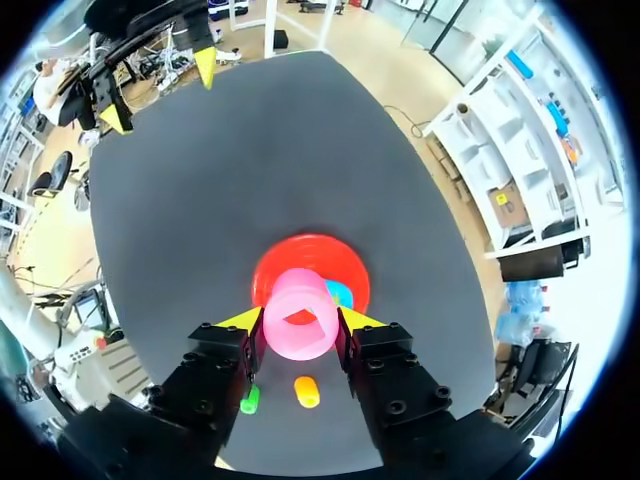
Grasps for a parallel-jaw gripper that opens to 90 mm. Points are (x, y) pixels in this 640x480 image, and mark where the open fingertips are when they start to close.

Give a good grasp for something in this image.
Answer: [[289, 393], [323, 386]]

